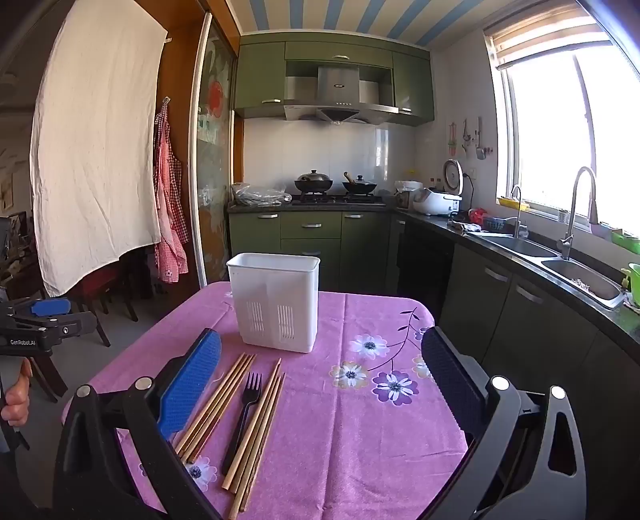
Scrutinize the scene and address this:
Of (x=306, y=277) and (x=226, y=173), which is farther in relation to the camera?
(x=226, y=173)

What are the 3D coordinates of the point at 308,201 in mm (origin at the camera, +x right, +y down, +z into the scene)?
(-79, -520, 1997)

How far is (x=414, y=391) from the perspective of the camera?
0.32m

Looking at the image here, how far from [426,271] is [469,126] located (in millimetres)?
1235

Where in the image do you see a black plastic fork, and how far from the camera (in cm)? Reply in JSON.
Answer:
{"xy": [244, 412], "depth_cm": 27.7}

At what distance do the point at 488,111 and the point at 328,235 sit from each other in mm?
1595

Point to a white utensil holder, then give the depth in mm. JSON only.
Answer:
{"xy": [276, 303], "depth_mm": 379}

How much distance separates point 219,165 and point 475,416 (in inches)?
74.23

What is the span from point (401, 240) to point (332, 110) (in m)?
1.21

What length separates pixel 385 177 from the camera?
2.31 m

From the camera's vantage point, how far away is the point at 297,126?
2.10 metres

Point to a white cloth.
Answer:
(95, 159)

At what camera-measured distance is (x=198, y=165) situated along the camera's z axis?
1.26 metres

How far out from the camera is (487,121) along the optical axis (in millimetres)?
1216

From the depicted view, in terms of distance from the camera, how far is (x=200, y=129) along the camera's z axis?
121.0 cm

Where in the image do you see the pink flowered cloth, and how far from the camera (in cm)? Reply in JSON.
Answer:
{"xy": [360, 431], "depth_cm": 25.7}

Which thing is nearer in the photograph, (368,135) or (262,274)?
(262,274)

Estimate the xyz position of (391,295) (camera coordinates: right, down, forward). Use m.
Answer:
(0.606, 0.256, 1.958)

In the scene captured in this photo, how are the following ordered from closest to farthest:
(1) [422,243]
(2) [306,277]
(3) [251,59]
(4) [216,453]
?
(4) [216,453] < (2) [306,277] < (1) [422,243] < (3) [251,59]

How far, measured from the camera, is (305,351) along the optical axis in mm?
407

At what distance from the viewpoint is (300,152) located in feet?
7.15
